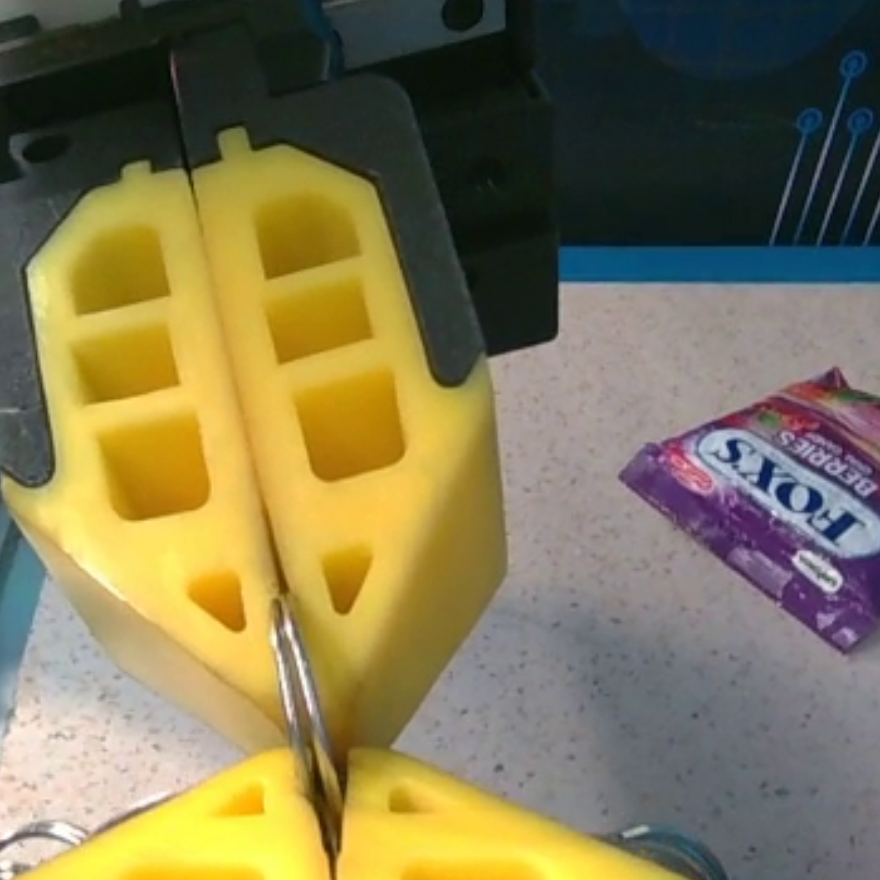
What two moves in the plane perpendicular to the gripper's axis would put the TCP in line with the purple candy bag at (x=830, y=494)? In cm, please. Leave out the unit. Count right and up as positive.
[23.5, -15.4]
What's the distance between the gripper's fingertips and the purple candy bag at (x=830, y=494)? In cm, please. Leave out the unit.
43.6
